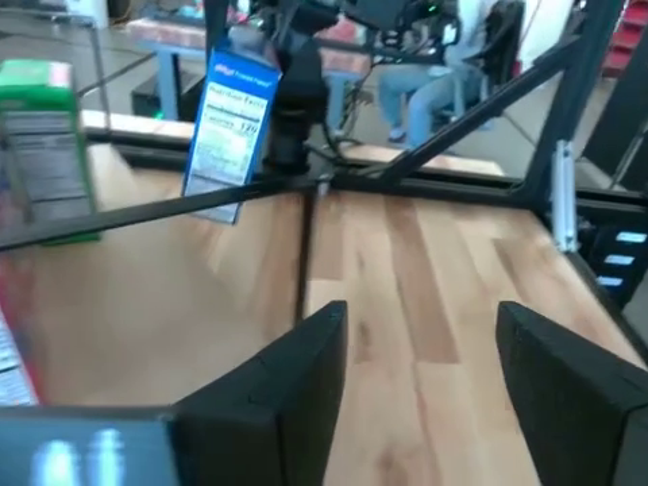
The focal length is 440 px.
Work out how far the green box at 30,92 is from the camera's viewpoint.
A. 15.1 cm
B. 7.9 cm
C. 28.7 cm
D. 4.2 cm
C
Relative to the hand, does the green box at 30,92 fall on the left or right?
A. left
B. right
A
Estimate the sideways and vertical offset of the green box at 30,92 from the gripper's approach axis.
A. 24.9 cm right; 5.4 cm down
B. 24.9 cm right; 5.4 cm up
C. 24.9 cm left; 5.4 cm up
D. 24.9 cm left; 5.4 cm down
C
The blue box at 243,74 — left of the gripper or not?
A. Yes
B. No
A
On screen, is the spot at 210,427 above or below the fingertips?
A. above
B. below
B
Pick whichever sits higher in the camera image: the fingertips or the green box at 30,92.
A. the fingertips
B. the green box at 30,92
B
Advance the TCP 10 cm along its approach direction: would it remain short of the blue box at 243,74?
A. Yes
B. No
A
